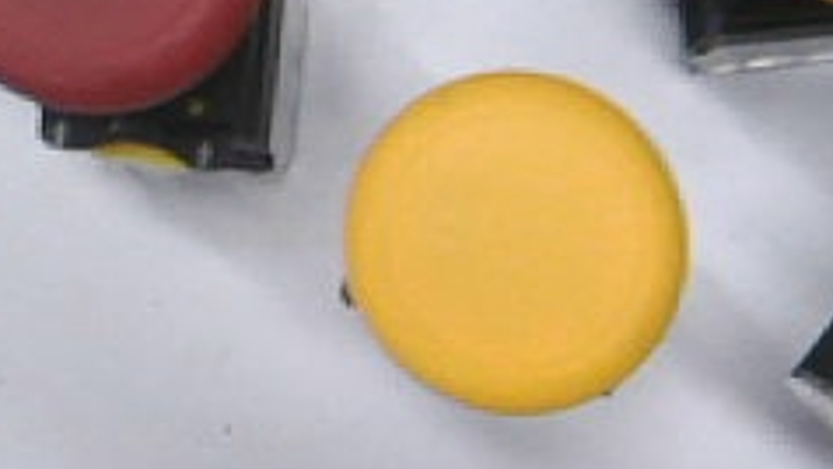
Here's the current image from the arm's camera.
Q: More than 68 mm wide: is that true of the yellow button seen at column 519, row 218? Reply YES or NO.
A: NO.
